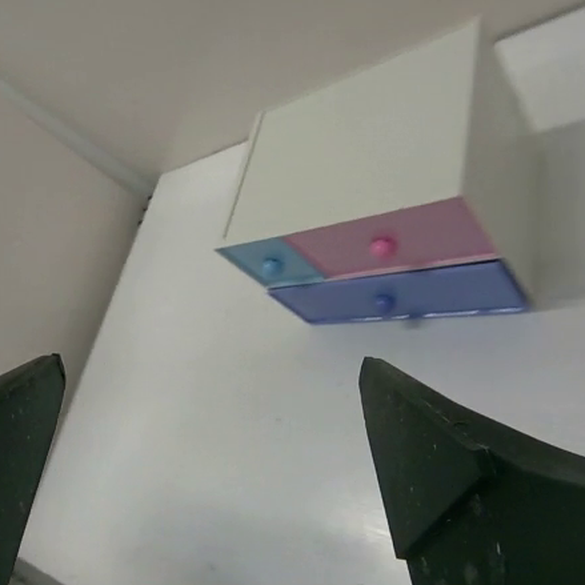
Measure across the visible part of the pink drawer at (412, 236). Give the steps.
Real size ≈ 14.3 cm
Opposite edges: (299, 250), (480, 228)
Apparent size = √((480 - 299)² + (250 - 228)²) = 182 px
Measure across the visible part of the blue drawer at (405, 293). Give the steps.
Real size ≈ 22.1 cm
Opposite edges: (281, 301), (517, 286)
Apparent size = √((517 - 281)² + (301 - 286)²) = 236 px
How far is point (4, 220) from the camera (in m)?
0.857
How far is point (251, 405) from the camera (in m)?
0.583
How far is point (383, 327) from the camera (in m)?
0.514
